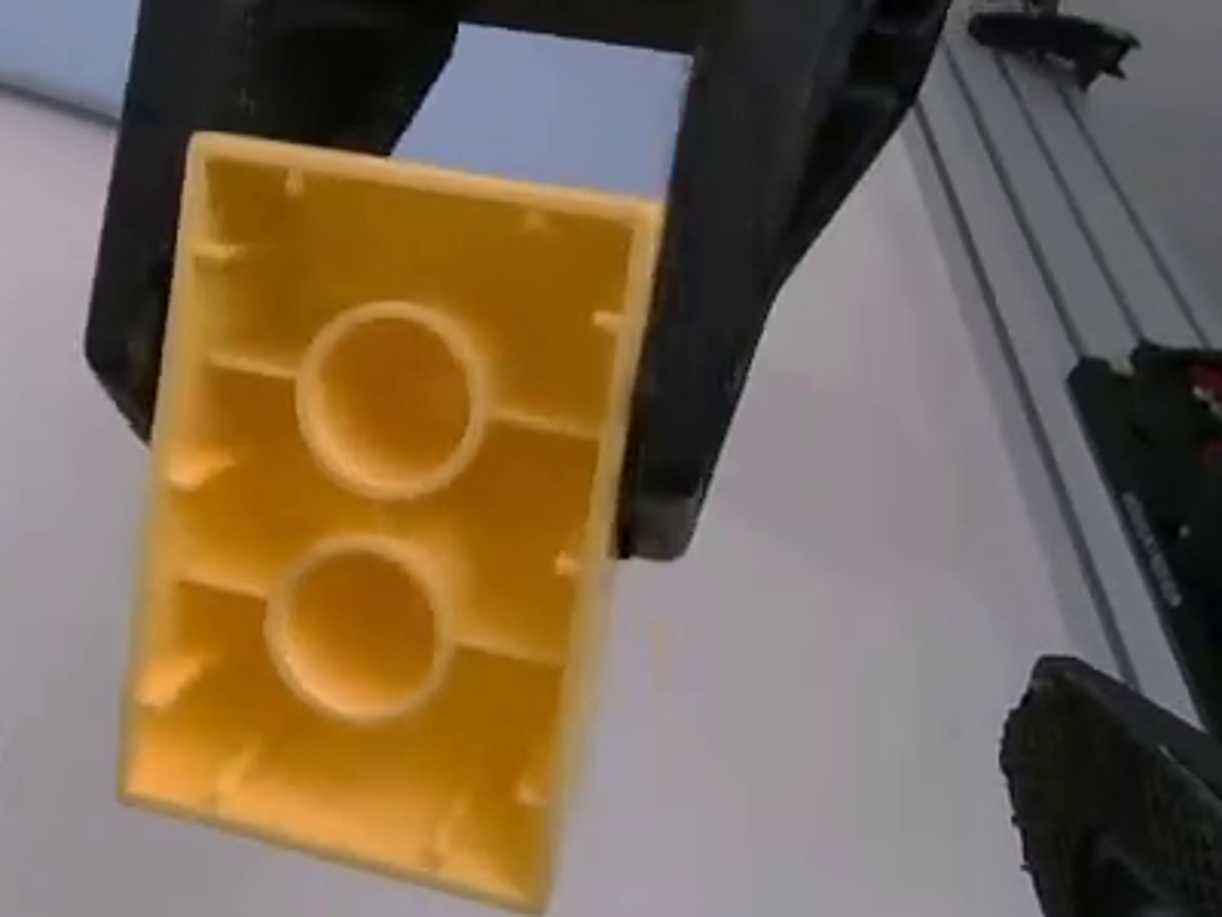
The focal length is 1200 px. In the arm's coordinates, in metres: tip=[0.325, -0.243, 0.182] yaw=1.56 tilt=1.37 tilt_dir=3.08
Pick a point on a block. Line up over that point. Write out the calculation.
Block: pixel (374, 518)
Going straight down, the gripper lands at: (490, 722)
Gap right in the image ≈ -0.013 m
Gap up in the image ≈ 0.001 m
Image right, in the arm's axes = (cos(yaw), sin(yaw)) = (cos(1.56), sin(1.56)) = (0.011, 1.000)
Image up, in the arm's axes = (-sin(yaw), cos(yaw)) = (-1.000, 0.011)
Move = gap right · image right + gap up · image up = -0.013 · (0.011, 1.000) + 0.001 · (-1.000, 0.011) = (-0.001, -0.013) m
New position = tip + move = (0.325, -0.243) + (-0.001, -0.013) = (0.324, -0.256) m
Length of the move = √((-0.001)² + (-0.013)²) = 0.013 m
Lined up already (within 0.02 m)? 0.013 < 0.02, so yes
